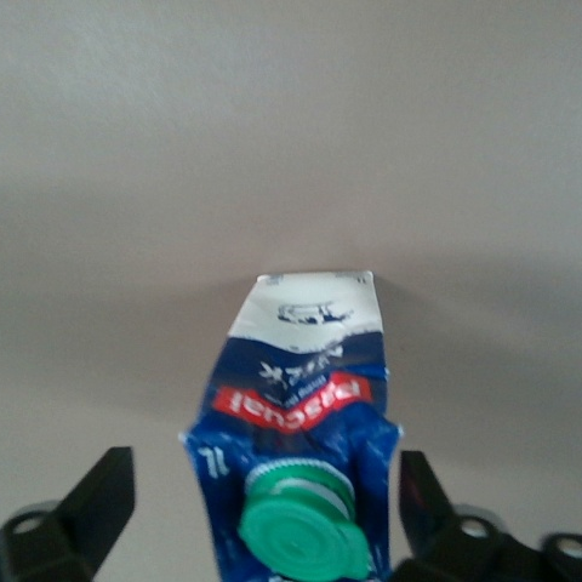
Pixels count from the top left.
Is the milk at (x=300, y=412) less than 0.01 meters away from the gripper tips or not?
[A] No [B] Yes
[A] No
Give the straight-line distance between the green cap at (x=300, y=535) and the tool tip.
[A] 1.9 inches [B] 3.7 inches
[A] 1.9 inches
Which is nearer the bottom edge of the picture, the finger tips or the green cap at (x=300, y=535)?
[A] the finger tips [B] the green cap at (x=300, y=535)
[B] the green cap at (x=300, y=535)
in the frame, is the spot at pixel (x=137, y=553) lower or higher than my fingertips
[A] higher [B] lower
[B] lower
